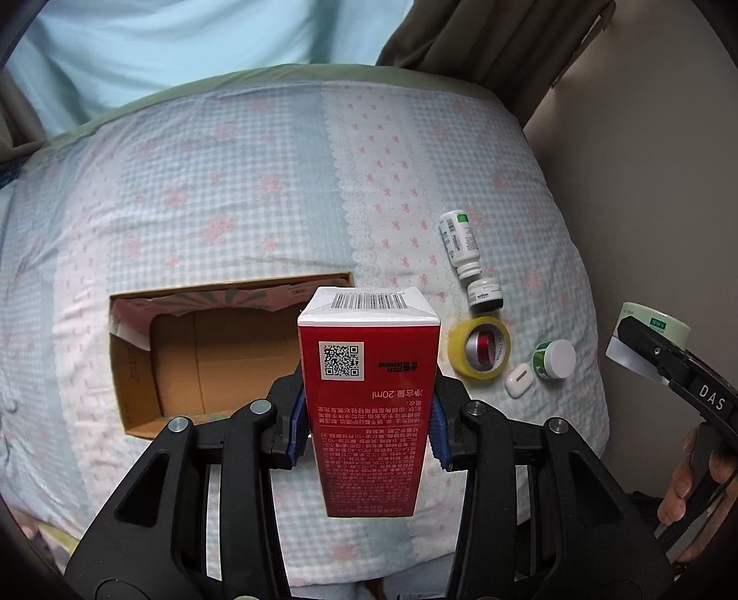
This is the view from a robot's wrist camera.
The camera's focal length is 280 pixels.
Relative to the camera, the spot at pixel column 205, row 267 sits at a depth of 36.4 centimeters.
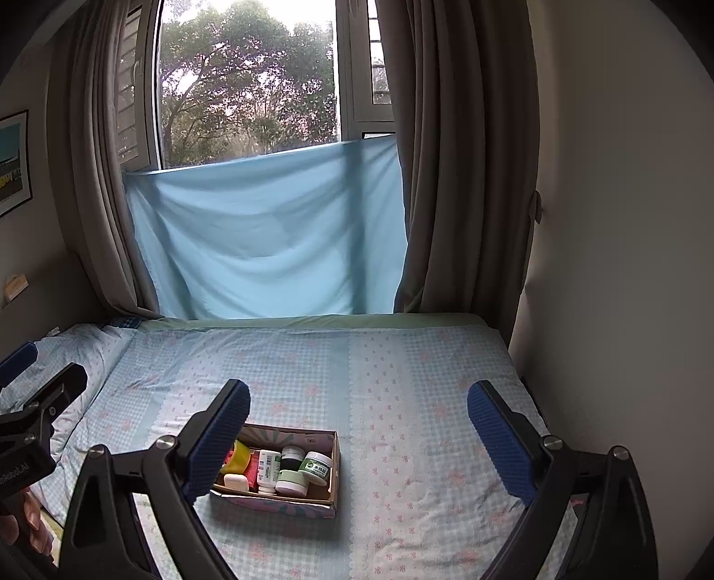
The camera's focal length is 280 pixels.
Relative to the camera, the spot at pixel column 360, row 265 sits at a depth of 117.5 centimeters.
